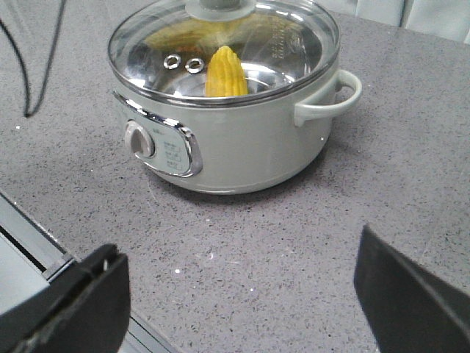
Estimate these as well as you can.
Query: Which horizontal direction in the camera image points from the round knob near (137, 140) toward the corn near (225, 81): right or left?
(a) right
(b) left
Result: a
Query: Turn this photo upside down. Is the round knob near (137, 140) then to the left or right of the gripper?
(a) left
(b) right
Result: b
